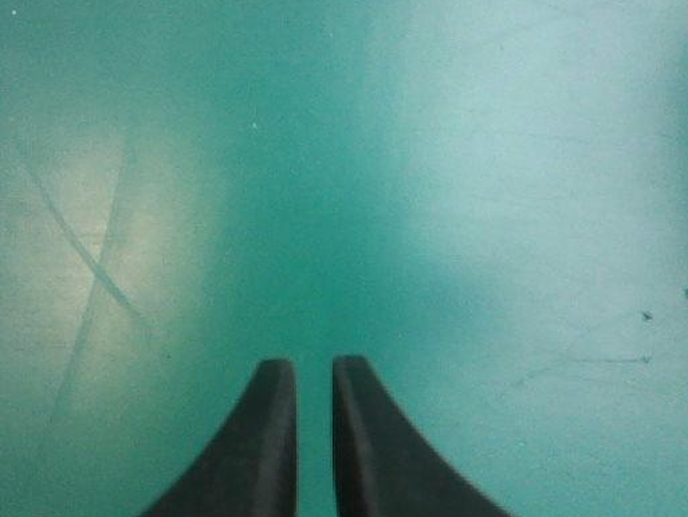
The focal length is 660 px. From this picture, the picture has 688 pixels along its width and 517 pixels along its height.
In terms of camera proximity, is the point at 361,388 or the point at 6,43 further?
the point at 6,43

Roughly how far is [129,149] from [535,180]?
12.0 cm

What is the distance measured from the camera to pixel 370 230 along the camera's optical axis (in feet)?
0.643

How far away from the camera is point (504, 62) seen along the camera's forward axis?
0.616 feet

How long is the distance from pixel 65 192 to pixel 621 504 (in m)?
0.189

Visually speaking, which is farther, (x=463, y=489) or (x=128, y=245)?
(x=128, y=245)

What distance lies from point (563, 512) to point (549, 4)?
146mm

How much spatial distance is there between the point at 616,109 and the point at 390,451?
140 mm

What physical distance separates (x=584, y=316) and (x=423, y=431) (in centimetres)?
5.8

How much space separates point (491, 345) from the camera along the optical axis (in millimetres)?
199

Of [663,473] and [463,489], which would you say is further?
[663,473]

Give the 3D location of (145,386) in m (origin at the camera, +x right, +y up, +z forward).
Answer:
(-0.062, -0.040, 0.207)

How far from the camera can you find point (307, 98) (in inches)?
7.54

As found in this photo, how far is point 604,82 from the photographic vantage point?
18.7cm

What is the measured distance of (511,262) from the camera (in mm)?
195

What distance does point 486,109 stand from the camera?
19.0 cm

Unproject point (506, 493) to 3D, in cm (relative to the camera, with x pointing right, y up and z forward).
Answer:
(4.8, -6.9, 20.4)

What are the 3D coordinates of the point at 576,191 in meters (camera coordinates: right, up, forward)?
(0.065, 0.019, 0.192)

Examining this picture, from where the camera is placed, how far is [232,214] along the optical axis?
197mm

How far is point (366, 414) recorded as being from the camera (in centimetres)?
9.5

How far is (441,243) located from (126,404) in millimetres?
110
